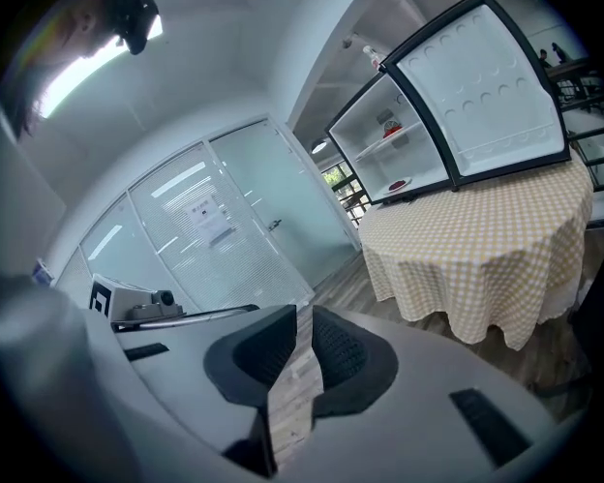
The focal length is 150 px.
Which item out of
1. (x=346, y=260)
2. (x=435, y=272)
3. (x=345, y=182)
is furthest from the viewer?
(x=346, y=260)

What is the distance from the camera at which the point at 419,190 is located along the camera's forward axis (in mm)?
469

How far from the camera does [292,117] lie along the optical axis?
1696 millimetres

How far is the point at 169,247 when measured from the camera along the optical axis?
1.239 m

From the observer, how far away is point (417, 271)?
30.0 cm

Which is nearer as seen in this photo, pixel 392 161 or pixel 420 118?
pixel 420 118

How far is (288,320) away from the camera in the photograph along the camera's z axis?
9.4 cm

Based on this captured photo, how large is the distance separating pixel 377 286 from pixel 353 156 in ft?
2.076

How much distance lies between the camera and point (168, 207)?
1238mm

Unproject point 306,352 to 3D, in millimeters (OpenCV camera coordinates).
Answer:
(36, 978, 1115)

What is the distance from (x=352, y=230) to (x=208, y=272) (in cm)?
188.0

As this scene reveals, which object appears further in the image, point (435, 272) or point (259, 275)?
point (259, 275)

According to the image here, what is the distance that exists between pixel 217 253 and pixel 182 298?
0.631 metres

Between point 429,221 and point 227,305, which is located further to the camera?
point 227,305

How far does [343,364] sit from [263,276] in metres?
1.634

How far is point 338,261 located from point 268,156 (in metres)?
1.729

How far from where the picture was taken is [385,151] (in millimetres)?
639

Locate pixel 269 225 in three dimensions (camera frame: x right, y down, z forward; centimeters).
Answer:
(-38.9, -19.7, 172.2)

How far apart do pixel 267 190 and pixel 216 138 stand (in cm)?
97.0

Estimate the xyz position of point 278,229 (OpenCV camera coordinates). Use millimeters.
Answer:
(-289, -141, 1759)

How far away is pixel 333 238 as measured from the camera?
6.644 ft

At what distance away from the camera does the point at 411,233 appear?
1.210 ft

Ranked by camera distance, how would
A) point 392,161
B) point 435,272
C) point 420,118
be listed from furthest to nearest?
point 392,161 → point 420,118 → point 435,272
